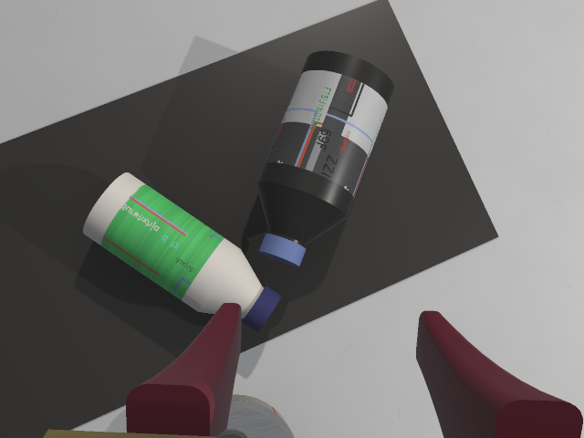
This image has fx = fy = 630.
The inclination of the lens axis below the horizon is 80°.
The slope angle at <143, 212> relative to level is 18°.
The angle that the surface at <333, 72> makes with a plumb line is 67°.
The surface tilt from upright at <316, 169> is 89°.
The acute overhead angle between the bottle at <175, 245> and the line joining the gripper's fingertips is 32°.
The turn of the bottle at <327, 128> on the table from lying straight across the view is 69°.
